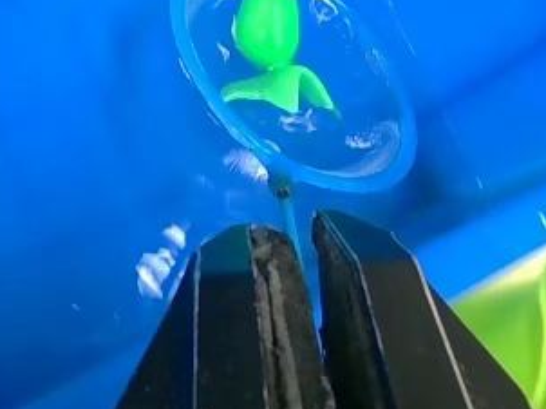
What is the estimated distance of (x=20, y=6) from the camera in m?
0.185

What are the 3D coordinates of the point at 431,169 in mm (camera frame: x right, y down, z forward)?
(48, -11, 215)

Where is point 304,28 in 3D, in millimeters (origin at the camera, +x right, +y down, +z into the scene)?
(9, -52, 209)

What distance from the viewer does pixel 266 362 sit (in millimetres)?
66

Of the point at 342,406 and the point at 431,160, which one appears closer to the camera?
the point at 342,406

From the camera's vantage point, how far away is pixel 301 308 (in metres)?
0.074

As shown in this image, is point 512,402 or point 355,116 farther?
point 355,116

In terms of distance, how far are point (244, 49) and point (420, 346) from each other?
0.140 m

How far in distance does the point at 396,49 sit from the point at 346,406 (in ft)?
0.550

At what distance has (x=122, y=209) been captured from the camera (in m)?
0.180

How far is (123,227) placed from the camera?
179 mm

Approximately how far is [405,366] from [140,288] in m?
0.120

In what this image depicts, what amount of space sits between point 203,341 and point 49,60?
0.451 ft

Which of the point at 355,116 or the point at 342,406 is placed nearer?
the point at 342,406

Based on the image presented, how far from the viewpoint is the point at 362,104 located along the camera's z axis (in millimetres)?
210

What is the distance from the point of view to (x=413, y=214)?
20.8 centimetres

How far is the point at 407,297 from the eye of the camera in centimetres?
7.2

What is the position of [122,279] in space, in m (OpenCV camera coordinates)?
(-0.037, 0.018, 0.174)

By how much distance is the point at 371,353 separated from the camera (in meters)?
0.066

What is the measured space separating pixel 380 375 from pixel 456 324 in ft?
0.035
